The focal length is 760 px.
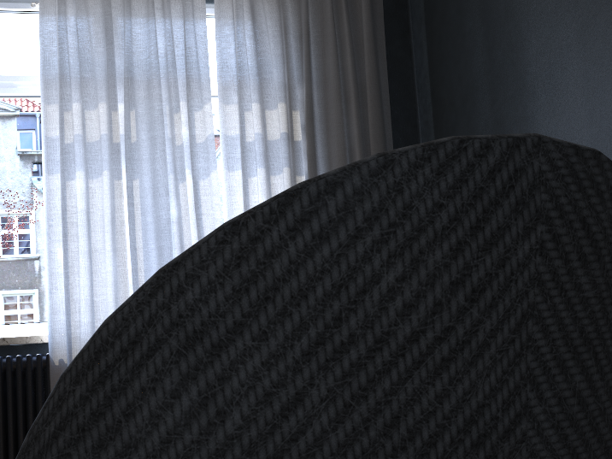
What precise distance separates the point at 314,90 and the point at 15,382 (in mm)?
2150

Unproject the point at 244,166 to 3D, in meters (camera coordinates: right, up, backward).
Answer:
(-0.32, 0.32, -3.91)

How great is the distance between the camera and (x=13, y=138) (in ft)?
13.4

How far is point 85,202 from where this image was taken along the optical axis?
3.75m

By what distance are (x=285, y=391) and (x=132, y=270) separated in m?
3.45

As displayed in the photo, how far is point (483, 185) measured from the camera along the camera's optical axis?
0.37 metres

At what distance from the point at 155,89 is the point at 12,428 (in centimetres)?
180

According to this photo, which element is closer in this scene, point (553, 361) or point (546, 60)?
point (553, 361)

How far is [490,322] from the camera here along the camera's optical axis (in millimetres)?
375

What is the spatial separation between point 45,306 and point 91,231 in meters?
0.60

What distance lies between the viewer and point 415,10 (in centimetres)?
443

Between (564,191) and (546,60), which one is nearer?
(564,191)

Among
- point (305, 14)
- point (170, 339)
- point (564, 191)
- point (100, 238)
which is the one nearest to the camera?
point (170, 339)

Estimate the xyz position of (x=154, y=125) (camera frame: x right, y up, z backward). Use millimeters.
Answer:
(-767, 526, -3842)

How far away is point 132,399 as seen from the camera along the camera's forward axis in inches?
14.0

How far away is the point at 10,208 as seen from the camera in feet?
12.4

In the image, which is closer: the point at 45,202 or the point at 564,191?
the point at 564,191

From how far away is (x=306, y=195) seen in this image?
14.0 inches

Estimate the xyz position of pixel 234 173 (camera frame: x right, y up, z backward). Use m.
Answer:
(-0.37, 0.29, -3.93)

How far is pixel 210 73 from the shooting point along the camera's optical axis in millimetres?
4404

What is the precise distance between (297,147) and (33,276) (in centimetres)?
156

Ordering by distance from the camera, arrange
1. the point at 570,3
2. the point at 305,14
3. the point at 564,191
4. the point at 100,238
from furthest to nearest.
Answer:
the point at 305,14
the point at 100,238
the point at 570,3
the point at 564,191

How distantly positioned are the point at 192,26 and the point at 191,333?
12.5 ft
